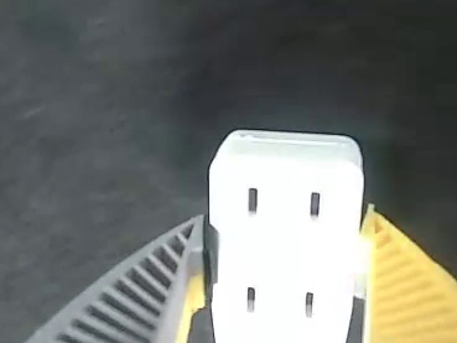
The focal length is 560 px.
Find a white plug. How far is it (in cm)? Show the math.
Pixel: (286, 188)
Edges: (217, 252), (357, 260)
Span in pixels = sqrt((357 - 217)^2 + (260 - 252)^2) = 140 px
Real span: about 2.9 cm
Distance from the camera = focal length * real span / span in pixels = 560 * 2.9 / 140 = 11.6 cm
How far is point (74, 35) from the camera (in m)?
0.12
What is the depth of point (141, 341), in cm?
9.1
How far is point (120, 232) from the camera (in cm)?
12.8
